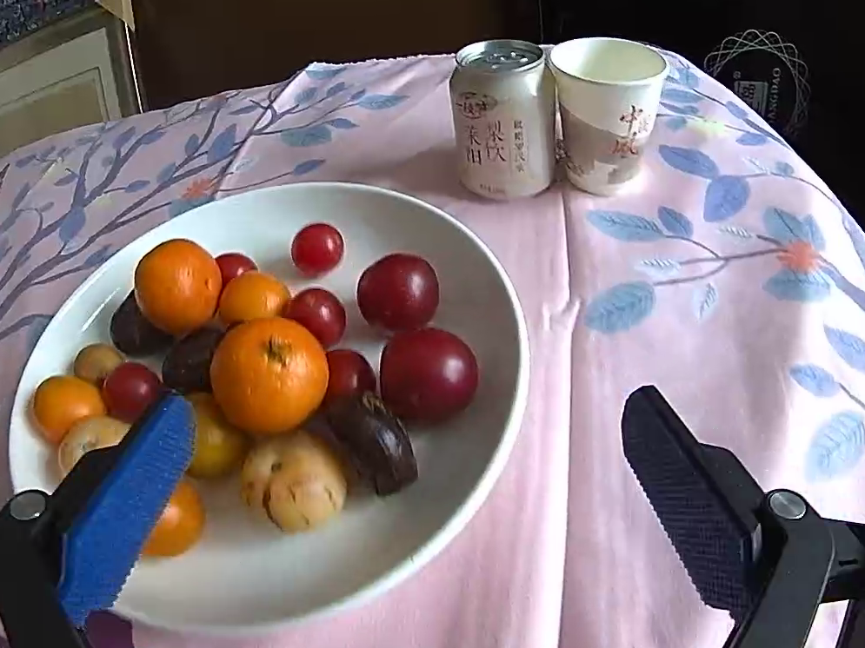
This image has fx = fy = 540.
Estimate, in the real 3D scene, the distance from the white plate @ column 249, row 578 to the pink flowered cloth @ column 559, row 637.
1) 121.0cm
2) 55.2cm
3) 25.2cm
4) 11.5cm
4
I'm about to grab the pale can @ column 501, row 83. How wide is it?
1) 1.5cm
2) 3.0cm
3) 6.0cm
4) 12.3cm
3
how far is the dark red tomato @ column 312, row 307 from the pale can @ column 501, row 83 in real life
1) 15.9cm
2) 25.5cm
1
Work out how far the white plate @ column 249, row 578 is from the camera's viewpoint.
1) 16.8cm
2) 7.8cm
1
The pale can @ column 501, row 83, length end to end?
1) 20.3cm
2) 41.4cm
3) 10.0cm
3
